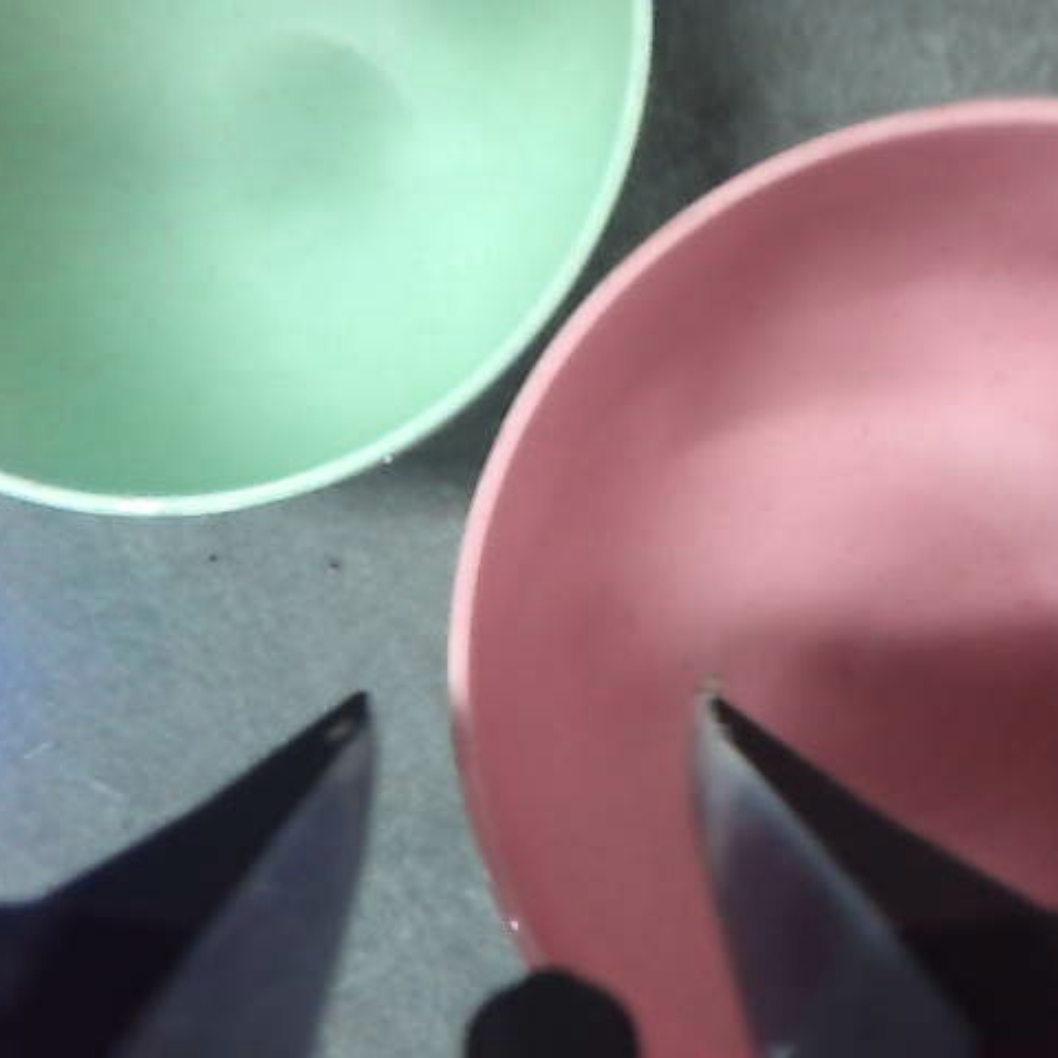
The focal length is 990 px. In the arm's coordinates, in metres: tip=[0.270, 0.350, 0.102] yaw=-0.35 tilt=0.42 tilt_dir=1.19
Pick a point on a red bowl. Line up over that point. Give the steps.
Red bowl: pixel (867, 452)
Spot straight below the gripper: (532, 704)
Error right in the picture ≈ 0.068 m
Error up in the picture ≈ 0.046 m
Picture right, in the arm's axes = (cos(yaw), sin(yaw)) = (cos(-0.35), sin(-0.35)) = (0.939, -0.343)
Picture up, in the arm's axes = (-sin(yaw), cos(yaw)) = (0.343, 0.939)
Move = error right * picture right + error up * picture up = 0.068 * (0.939, -0.343) + 0.046 * (0.343, 0.939) = (0.080, 0.020) m
Goal = tip + move = (0.270, 0.350) + (0.080, 0.020) = (0.350, 0.370) m
Distance to move = sqrt(0.080^2 + 0.020^2) = 0.082 m
Already lined up (within 0.02 m)? 0.082 >= 0.02, so no
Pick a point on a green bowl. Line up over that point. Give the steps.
Green bowl: pixel (168, 254)
Spot straight below the gripper: (532, 704)
Error right in the picture ≈ -0.077 m
Error up in the picture ≈ 0.086 m
Picture right, in the arm's axes = (cos(yaw), sin(yaw)) = (cos(-0.35), sin(-0.35)) = (0.939, -0.343)
Picture up, in the arm's axes = (-sin(yaw), cos(yaw)) = (0.343, 0.939)
Move = error right * picture right + error up * picture up = -0.077 * (0.939, -0.343) + 0.086 * (0.343, 0.939) = (-0.043, 0.107) m
Goal = tip + move = (0.270, 0.350) + (-0.043, 0.107) = (0.227, 0.457) m
Distance to move = sqrt((-0.043)^2 + 0.107^2) = 0.115 m
Already lined up (within 0.02 m)? 0.115 >= 0.02, so no
